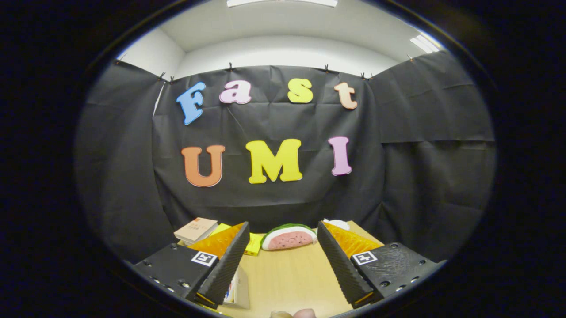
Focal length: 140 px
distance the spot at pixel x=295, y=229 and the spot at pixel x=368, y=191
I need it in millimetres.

Best guess: 719 millimetres.

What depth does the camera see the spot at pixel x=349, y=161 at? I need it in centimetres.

Depth: 99.0 centimetres.

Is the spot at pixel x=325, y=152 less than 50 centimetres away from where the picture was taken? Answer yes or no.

No.

